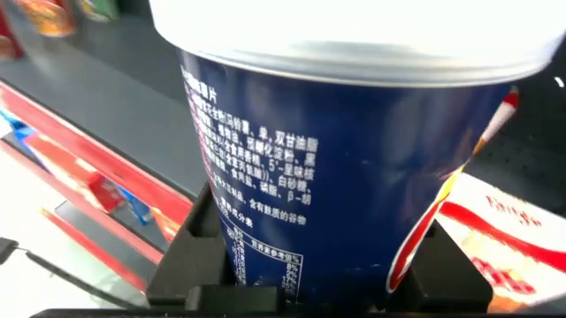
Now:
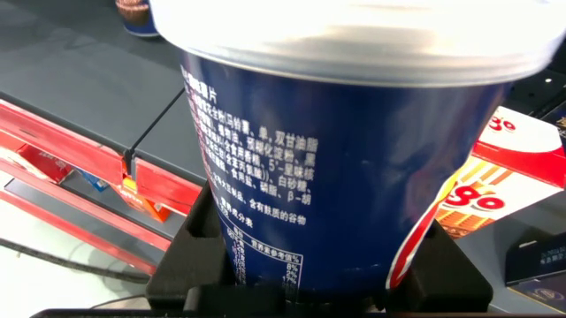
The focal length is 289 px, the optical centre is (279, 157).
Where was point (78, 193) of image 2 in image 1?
[123, 224]
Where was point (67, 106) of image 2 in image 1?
[153, 156]
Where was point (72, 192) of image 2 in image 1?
[118, 221]
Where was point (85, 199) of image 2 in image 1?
[125, 228]
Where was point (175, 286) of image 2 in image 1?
on the gripper
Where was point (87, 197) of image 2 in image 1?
[129, 228]
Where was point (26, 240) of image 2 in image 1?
[60, 261]
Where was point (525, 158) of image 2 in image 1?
[555, 257]
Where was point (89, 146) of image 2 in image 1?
[169, 193]
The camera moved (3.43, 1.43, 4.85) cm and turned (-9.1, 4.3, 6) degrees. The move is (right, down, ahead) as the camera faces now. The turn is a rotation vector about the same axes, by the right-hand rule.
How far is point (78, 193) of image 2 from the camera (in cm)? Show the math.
Same point in image 1: (123, 224)
Lens distortion: small
Corrected for the turn = (123, 224) rotated by (9.1, -4.3, -6) degrees = (105, 196)
Shift in x = 105 - 78 = 27 px
Pixels from centre = 105 - 279 = -174 px
Depth = (focal length * move right - pixels from centre * move ahead) / shift = (289 * 3.43 - (-174) * 4.85) / 27 = (991.27 - (-843.9)) / 27 = 1835.17 / 27 = 68.0 cm
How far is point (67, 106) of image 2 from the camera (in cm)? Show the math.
Same point in image 1: (153, 156)
Lens distortion: small
Corrected for the turn = (153, 156) rotated by (9.1, -4.3, -6) degrees = (123, 124)
Shift in x = 123 - 67 = 56 px
Pixels from centre = 123 - 279 = -156 px
Depth = (focal length * move right - pixels from centre * move ahead) / shift = (289 * 3.43 - (-156) * 4.85) / 56 = (991.27 - (-756.6)) / 56 = 1747.87 / 56 = 31.2 cm
